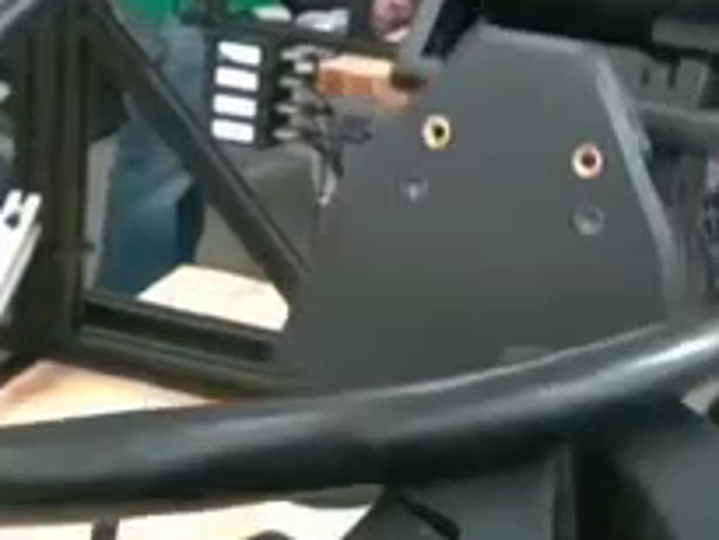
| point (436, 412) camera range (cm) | 8.6 |
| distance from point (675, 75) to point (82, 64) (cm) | 50.4 |
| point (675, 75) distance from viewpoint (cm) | 22.7 |
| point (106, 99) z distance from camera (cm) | 72.6 |
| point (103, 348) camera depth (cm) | 73.0 |
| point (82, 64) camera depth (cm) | 67.2 |
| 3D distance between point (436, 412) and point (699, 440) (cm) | 2.0 |
